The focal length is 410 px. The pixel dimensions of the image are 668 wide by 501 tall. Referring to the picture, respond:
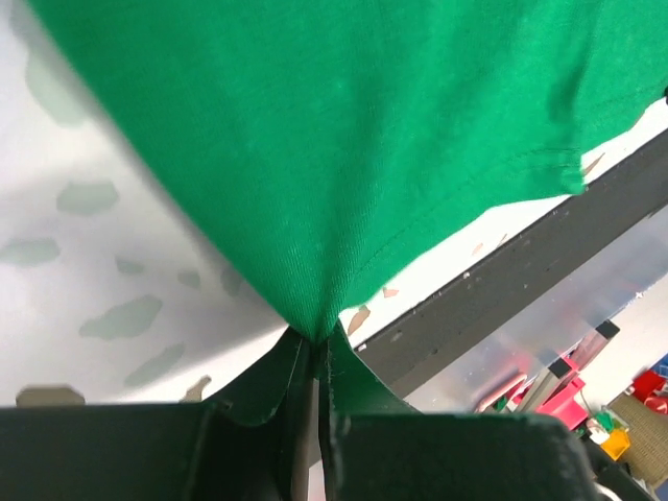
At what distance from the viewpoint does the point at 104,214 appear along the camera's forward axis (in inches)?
3.32

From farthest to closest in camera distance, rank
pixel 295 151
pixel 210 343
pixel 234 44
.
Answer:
1. pixel 210 343
2. pixel 295 151
3. pixel 234 44

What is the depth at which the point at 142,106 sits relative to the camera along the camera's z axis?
7.4 cm

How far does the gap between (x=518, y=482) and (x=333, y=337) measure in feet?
0.29

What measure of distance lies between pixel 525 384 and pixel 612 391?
5.738ft

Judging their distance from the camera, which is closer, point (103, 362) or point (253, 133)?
point (253, 133)

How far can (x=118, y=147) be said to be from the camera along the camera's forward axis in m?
0.08

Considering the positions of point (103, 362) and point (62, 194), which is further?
point (103, 362)

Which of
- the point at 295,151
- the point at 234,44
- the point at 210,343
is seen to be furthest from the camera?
the point at 210,343

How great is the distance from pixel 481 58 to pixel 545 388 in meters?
0.73

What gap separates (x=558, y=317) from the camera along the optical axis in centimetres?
42.2

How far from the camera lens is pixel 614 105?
6.85 inches

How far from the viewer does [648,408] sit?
1947 millimetres

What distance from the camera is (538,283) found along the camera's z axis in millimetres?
291

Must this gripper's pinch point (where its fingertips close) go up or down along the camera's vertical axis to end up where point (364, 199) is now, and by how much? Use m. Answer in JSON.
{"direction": "up", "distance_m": 0.040}

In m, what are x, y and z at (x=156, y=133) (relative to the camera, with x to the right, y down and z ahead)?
(-0.036, -0.024, 0.079)

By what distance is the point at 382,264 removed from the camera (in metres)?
0.15

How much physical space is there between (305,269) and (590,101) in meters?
0.14

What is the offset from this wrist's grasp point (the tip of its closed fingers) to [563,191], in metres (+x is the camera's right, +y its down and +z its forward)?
(0.112, -0.054, 0.040)

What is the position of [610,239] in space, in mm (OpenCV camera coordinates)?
(218, -12, 327)

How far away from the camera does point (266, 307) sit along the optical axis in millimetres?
138

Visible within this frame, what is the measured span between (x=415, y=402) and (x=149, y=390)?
0.764 ft

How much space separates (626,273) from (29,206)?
22.67 inches

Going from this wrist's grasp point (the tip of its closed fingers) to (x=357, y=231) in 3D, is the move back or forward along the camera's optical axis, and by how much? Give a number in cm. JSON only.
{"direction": "back", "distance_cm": 2.6}

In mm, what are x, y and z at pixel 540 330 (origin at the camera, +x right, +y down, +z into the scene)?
(202, 77, 409)

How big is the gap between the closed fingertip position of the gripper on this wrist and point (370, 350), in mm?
69
